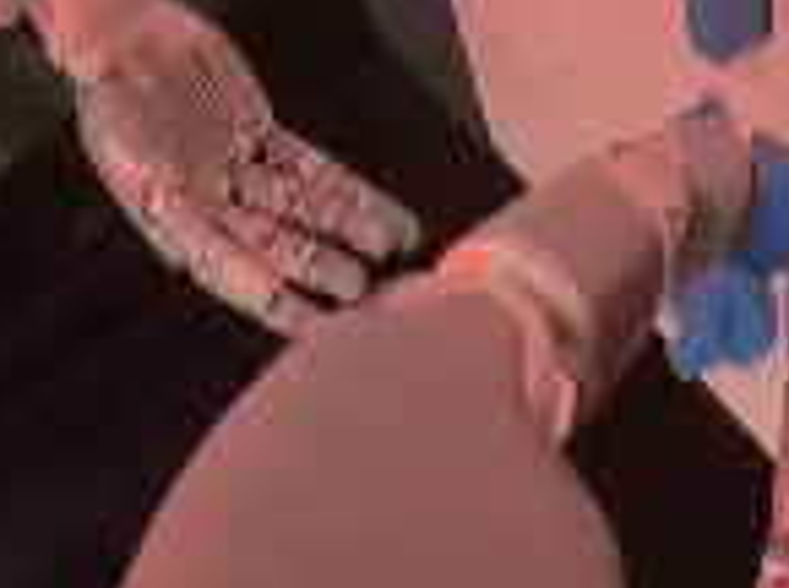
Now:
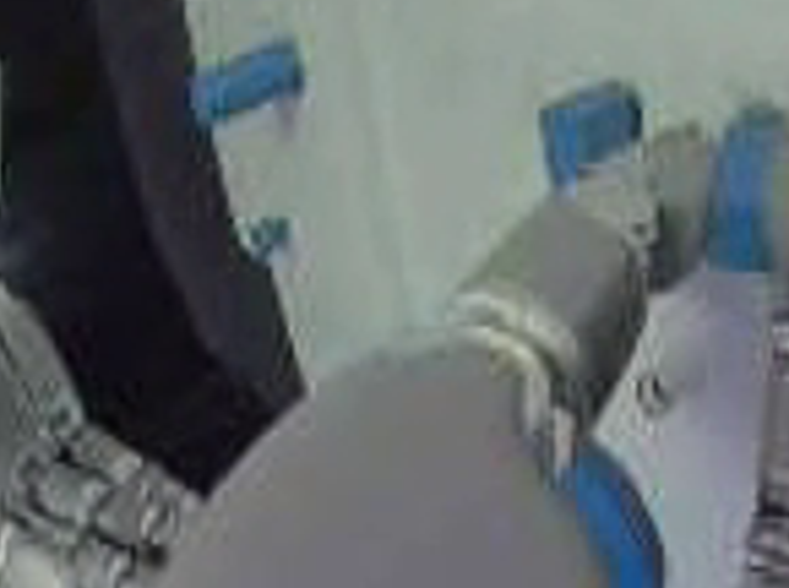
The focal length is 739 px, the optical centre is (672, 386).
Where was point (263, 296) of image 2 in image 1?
[443, 20]
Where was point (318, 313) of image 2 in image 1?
[493, 45]
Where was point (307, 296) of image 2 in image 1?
[484, 29]
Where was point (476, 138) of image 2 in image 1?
out of view
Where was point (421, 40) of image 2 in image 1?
out of view
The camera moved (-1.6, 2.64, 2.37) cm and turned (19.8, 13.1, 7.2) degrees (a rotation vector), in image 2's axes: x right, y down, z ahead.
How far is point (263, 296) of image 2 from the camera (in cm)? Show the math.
In image 1: (443, 20)
Lens distortion: too large to triangulate
Estimated depth ≈ 34.0 cm
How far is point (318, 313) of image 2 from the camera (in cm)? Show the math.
In image 1: (493, 45)
Lens distortion: too large to triangulate
Estimated depth ≈ 29.5 cm
